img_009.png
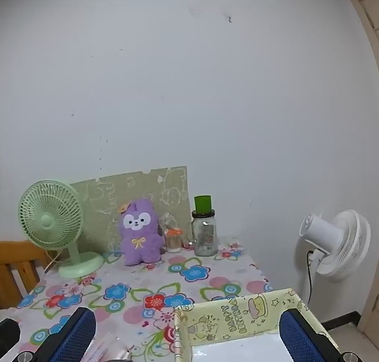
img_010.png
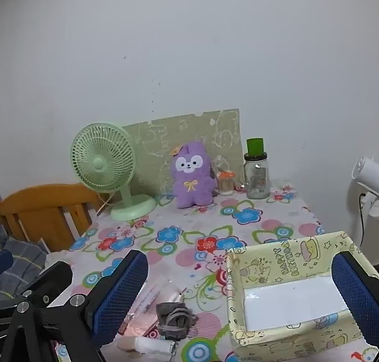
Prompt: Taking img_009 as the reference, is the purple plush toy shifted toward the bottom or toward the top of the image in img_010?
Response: Toward the top

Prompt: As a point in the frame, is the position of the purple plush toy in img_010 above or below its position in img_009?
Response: Above

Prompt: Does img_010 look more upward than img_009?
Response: No

